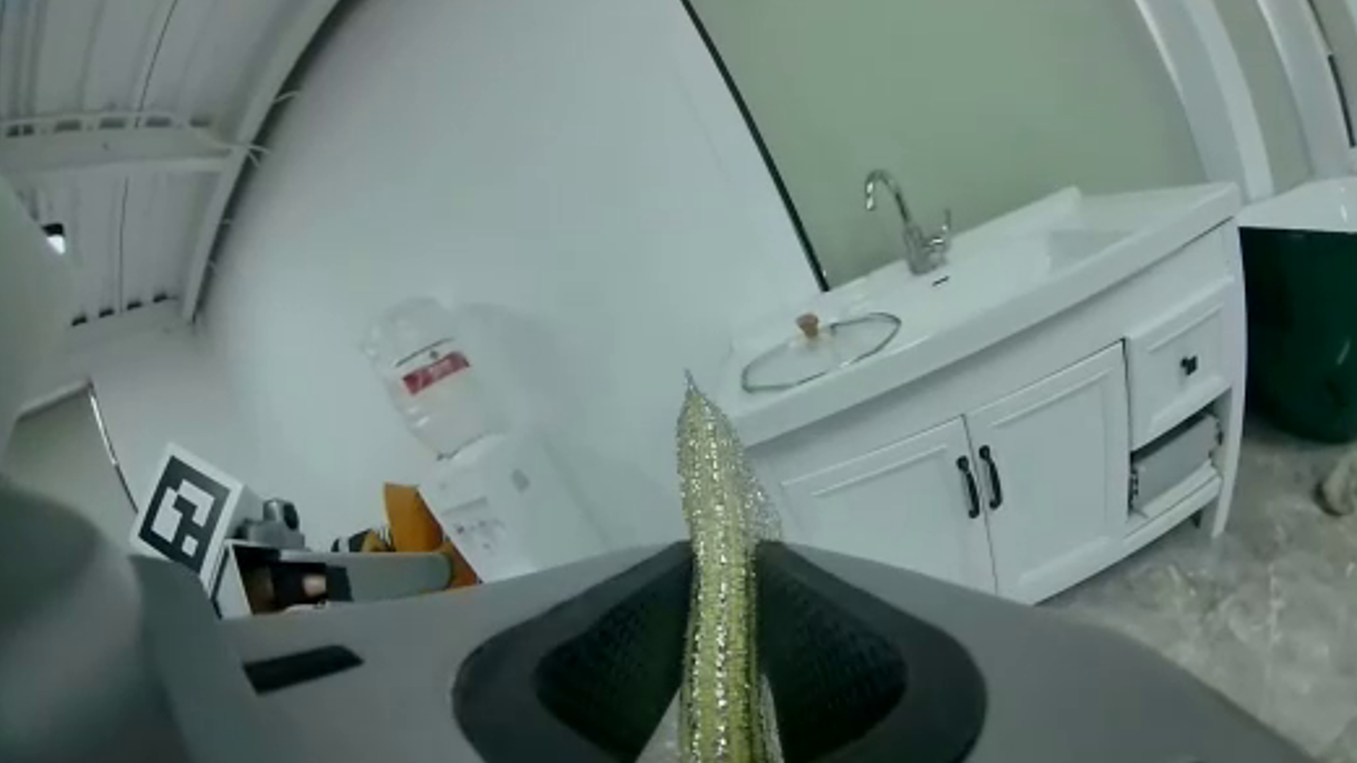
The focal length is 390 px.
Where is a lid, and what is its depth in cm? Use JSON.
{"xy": [819, 360], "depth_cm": 68.1}
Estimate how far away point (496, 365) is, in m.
1.19
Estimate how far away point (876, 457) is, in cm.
54.2
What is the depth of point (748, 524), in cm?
10.4
